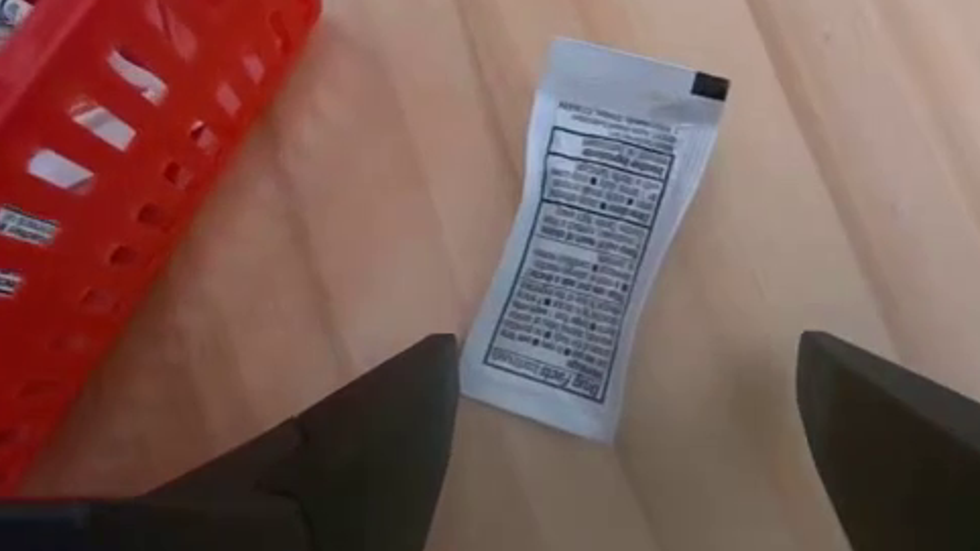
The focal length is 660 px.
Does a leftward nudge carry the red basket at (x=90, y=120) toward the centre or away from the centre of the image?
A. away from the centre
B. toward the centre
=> A. away from the centre
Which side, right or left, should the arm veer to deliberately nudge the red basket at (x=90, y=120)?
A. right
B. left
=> B. left
